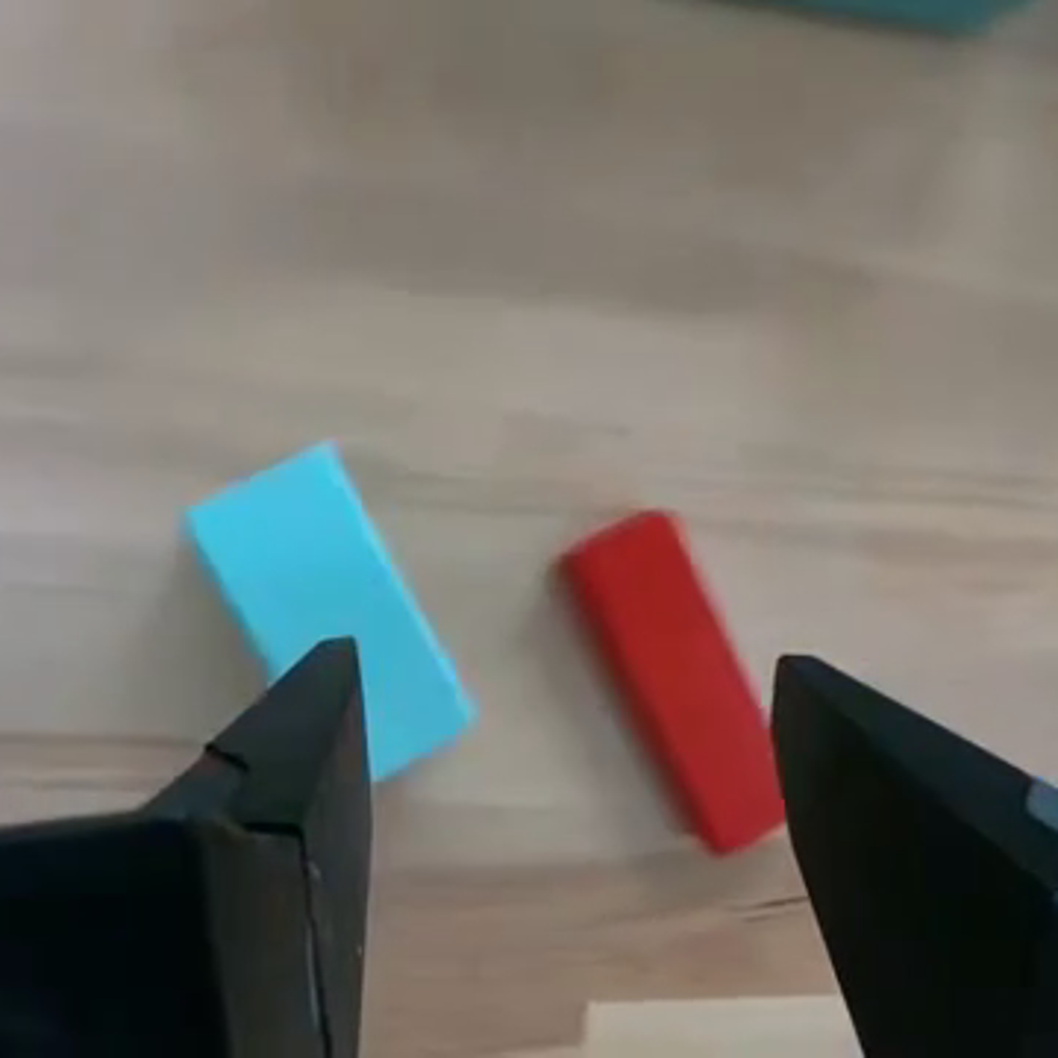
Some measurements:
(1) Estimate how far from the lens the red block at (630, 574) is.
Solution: About 20.3 centimetres.
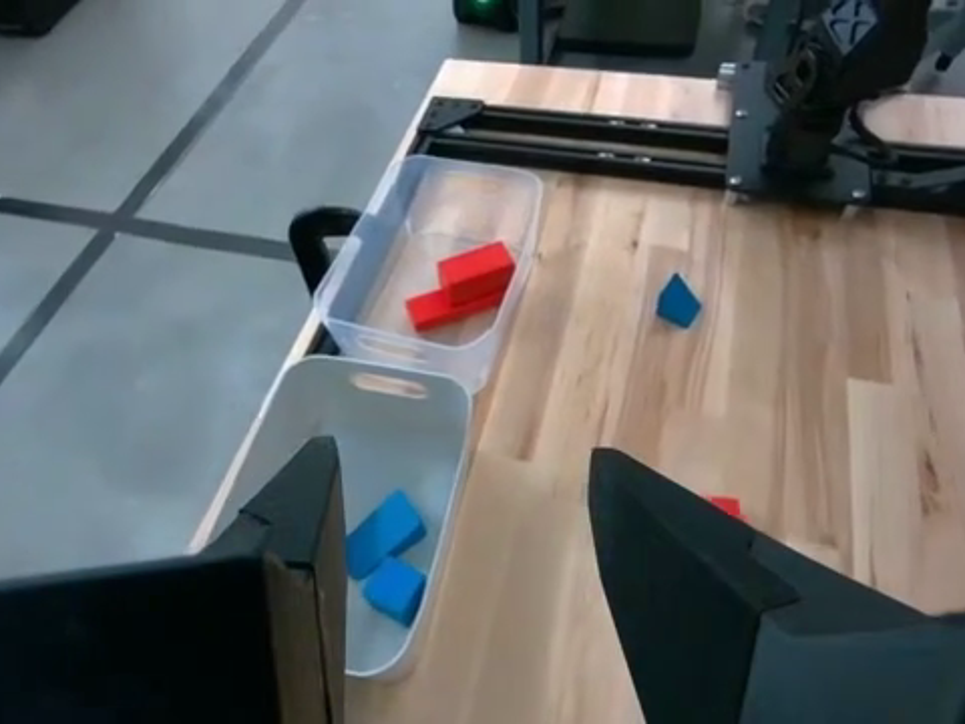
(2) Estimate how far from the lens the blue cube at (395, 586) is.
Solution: About 41.8 centimetres.
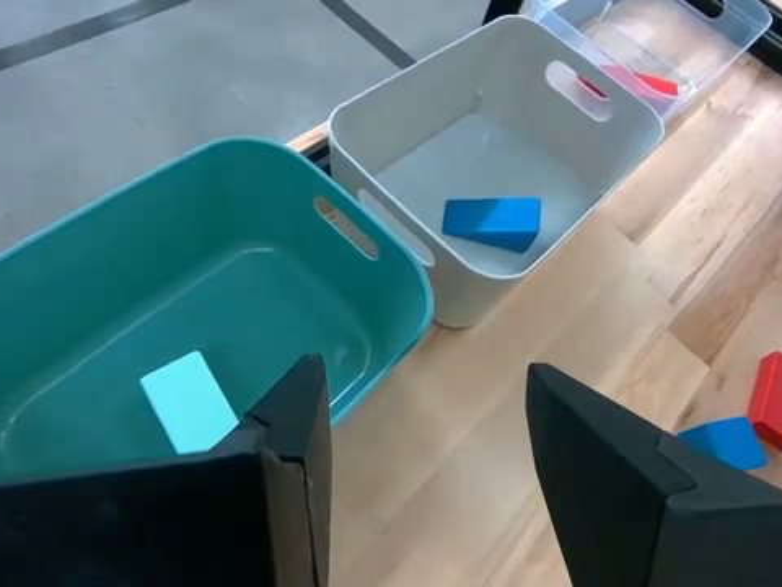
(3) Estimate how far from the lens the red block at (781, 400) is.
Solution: About 33.9 centimetres.
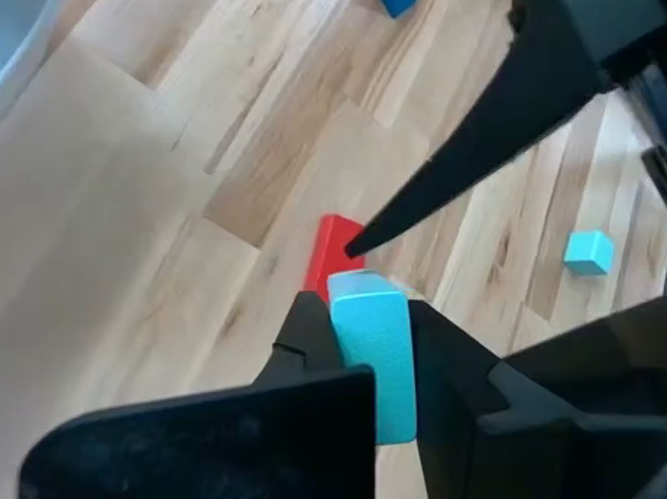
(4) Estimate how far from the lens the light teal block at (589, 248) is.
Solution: About 41.7 centimetres.
